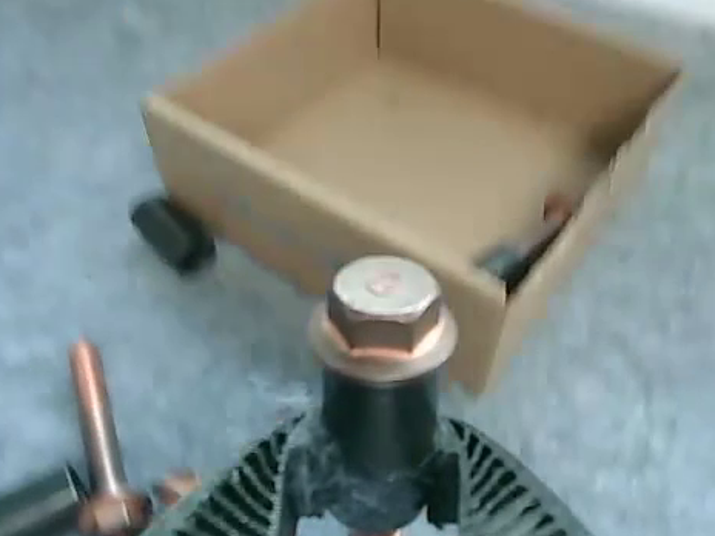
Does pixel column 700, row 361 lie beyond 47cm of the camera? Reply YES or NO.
NO
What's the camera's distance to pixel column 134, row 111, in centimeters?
Around 34.9cm
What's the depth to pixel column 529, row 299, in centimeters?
Around 22.3cm
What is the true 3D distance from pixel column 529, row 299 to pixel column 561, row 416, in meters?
Around 0.042m
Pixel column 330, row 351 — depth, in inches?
Around 3.9in
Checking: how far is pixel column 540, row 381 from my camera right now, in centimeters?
Around 23.7cm
